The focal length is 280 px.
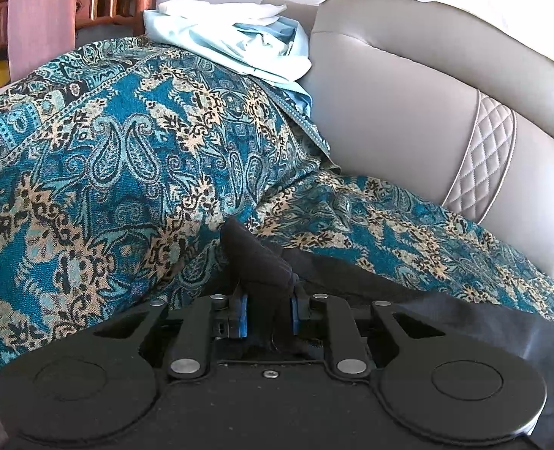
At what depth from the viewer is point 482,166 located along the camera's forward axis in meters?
0.362

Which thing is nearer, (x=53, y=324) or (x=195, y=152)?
(x=53, y=324)

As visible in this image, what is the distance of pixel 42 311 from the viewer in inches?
5.38

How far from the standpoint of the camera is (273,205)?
35.1cm

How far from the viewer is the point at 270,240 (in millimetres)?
304

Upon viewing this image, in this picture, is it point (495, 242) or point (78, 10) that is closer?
point (495, 242)

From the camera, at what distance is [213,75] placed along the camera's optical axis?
332 millimetres

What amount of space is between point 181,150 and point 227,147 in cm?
6.2

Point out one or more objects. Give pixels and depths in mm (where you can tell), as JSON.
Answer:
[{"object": "teal paisley throw", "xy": [101, 158], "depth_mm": 192}, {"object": "black pants", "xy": [260, 253]}]

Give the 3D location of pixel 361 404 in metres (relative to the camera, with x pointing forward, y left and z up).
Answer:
(0.048, -0.017, -0.037)

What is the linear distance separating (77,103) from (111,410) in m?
0.251

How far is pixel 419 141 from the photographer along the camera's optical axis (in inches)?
15.65

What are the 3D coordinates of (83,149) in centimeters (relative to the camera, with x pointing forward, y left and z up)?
(18.2, 15.4, 5.9)

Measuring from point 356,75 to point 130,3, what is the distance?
900 millimetres

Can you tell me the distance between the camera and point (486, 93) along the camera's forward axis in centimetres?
35.4

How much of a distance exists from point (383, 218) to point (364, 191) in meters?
0.083

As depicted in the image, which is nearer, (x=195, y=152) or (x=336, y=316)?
(x=336, y=316)

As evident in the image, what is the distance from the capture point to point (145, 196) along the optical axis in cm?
21.6
